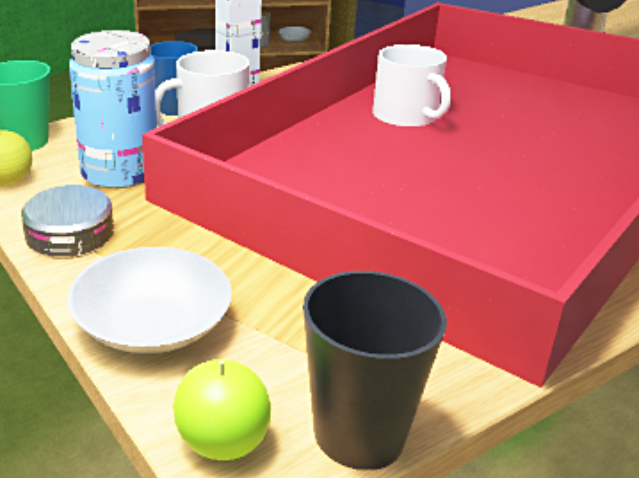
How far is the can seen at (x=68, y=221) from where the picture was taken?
653 millimetres
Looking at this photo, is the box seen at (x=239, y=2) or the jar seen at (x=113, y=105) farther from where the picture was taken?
the box
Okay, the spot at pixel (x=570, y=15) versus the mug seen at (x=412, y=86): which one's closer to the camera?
the mug seen at (x=412, y=86)
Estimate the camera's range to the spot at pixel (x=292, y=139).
896 millimetres
